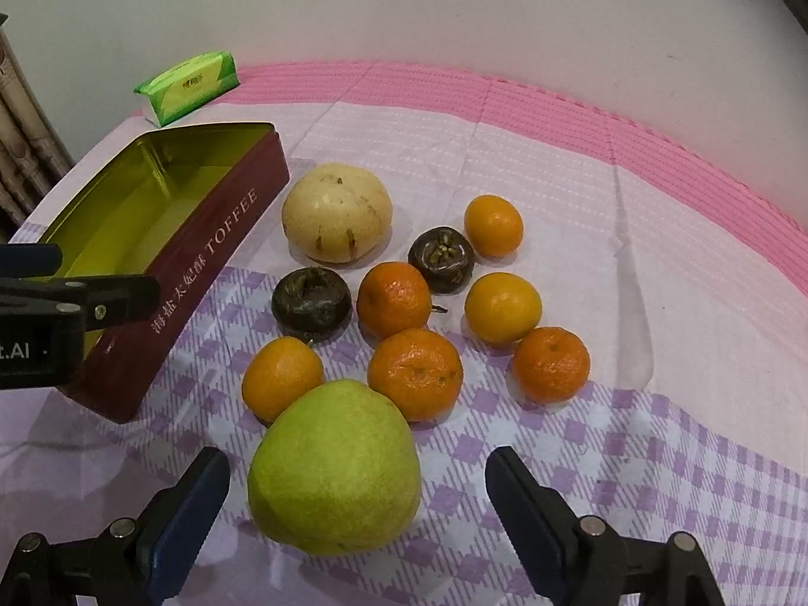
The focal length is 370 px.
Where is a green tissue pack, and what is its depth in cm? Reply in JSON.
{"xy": [188, 86], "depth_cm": 36.0}
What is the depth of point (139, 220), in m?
0.276
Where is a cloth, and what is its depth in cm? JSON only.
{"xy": [627, 246], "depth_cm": 21.2}
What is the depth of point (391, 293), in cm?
16.9
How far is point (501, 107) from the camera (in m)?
0.313
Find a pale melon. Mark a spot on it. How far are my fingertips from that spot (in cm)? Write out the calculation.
Where the fingertips would meet: at (361, 453), depth ≈ 12.9 cm
Pale melon: at (337, 213), depth ≈ 18.9 cm
Ahead = object depth - fingertip depth = 18.9 - 12.9 = 6.0 cm
Right of the fingertips ≈ -1.2 cm
Down from the fingertips ≈ -11.2 cm
Total distance = √(ahead² + right² + down²) = √(6.0² + (-1.2)² + (-11.2)²) = 12.8 cm
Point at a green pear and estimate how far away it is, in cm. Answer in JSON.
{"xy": [334, 474], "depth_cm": 10.5}
